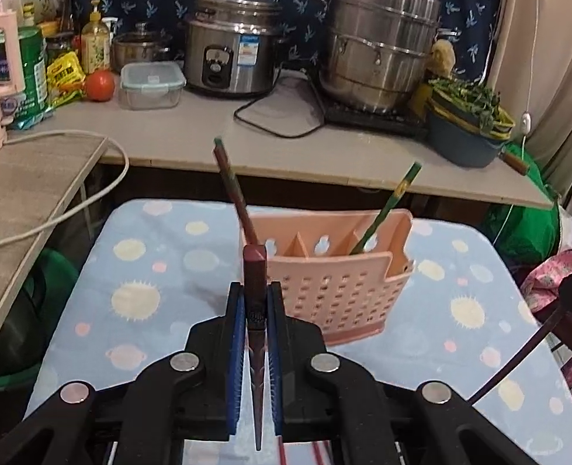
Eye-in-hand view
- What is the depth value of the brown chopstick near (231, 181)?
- 12.0 in.
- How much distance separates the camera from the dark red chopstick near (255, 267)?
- 4.6 in.
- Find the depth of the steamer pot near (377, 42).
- 27.3 in.
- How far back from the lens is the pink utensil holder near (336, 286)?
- 13.5 in.
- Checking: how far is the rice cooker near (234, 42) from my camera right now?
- 29.3 in.
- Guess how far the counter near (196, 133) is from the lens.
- 27.0 in.
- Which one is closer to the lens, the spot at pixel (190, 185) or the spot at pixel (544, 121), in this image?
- The spot at pixel (190, 185).
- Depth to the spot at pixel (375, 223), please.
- 14.1 in.
